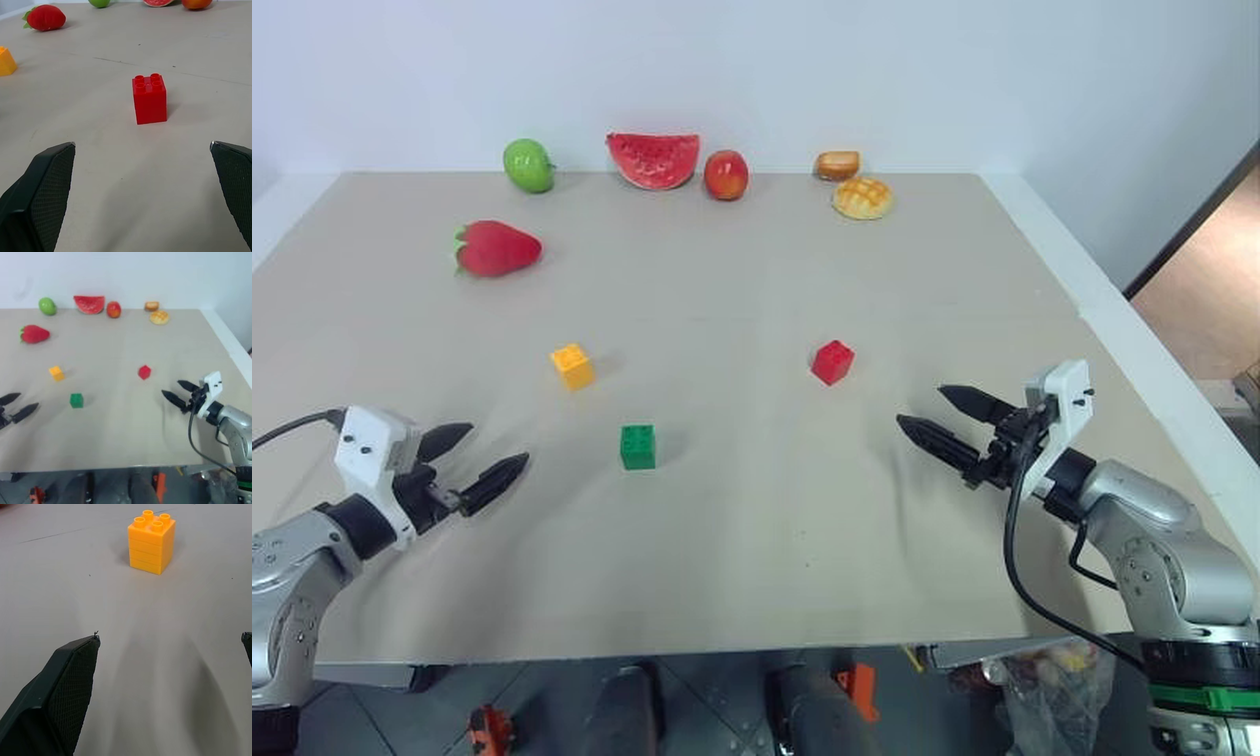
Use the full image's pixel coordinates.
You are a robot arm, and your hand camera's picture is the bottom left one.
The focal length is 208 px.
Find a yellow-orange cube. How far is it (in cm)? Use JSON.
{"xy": [151, 541], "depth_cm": 16.7}
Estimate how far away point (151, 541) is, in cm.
16.8
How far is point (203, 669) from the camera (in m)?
0.131
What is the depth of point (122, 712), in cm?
11.3
